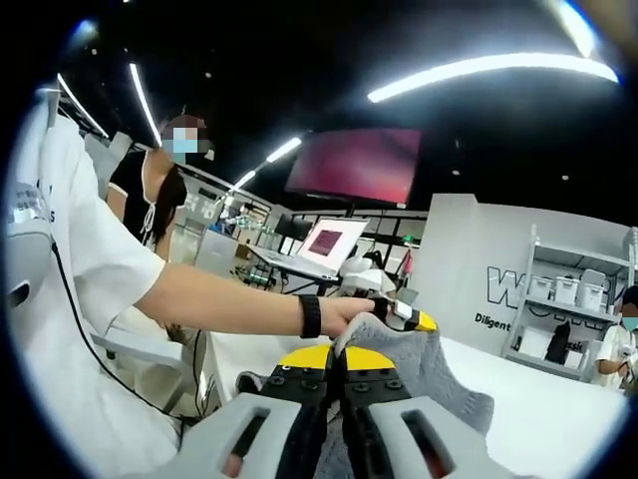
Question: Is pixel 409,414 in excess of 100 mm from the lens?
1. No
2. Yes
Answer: 1. No

